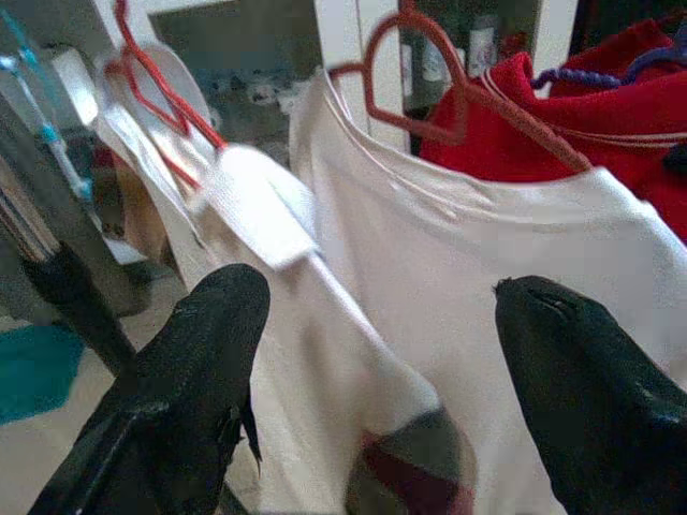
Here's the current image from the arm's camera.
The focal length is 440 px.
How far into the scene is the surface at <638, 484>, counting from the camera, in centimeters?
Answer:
About 6.0 cm.
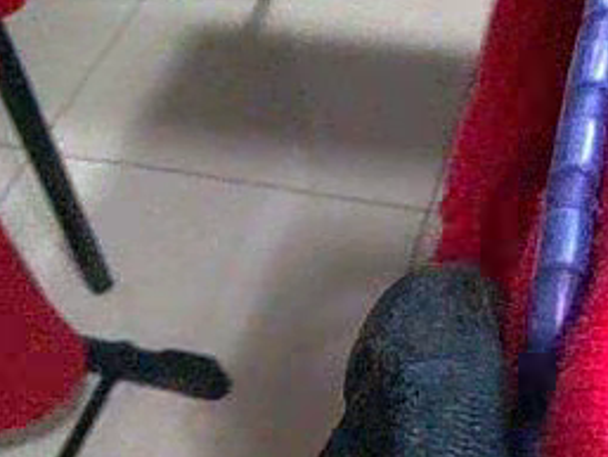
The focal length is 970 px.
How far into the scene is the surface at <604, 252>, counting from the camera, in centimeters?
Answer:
About 6.7 cm.
